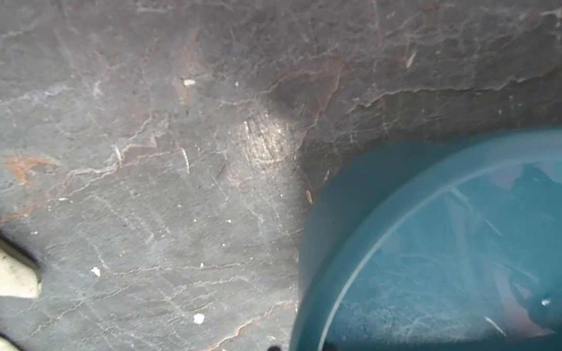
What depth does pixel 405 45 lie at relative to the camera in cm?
11.2

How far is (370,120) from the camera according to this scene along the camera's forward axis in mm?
128

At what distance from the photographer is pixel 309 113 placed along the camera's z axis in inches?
5.02

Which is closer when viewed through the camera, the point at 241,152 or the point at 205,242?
the point at 241,152

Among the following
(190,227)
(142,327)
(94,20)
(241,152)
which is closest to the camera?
(94,20)

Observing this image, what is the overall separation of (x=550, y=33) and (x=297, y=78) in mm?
85

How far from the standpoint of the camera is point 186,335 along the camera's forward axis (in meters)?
0.206

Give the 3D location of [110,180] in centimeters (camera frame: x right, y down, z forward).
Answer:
(-6.8, 0.2, 14.2)

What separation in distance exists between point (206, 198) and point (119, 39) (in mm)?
65

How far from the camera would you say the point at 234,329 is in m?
0.204

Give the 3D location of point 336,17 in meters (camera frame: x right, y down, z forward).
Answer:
(0.018, -0.047, 0.109)

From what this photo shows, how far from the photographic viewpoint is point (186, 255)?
16.8 cm

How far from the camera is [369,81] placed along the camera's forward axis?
0.120 meters

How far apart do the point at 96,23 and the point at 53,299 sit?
0.459 ft

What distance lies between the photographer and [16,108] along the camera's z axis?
0.124 meters

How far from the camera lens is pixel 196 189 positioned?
146mm

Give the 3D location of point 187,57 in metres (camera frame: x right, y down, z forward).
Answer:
(-0.030, -0.036, 0.115)

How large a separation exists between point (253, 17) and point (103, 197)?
9.3 centimetres

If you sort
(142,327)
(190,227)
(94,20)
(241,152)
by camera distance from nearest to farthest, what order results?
(94,20) → (241,152) → (190,227) → (142,327)

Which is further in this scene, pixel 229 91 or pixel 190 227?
pixel 190 227

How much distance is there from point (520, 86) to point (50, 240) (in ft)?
0.658

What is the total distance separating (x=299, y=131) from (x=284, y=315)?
4.41 inches

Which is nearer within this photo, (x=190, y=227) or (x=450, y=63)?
(x=450, y=63)
